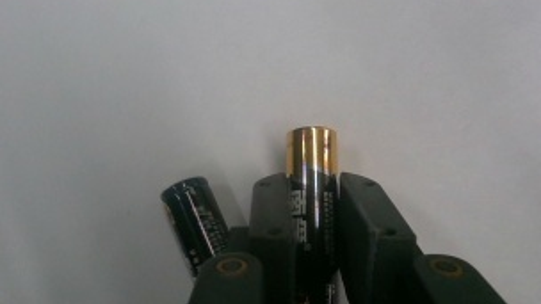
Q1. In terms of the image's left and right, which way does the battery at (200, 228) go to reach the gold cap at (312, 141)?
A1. right

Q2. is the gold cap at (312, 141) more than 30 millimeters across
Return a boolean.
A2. false

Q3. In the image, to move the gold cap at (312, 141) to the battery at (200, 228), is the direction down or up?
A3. down

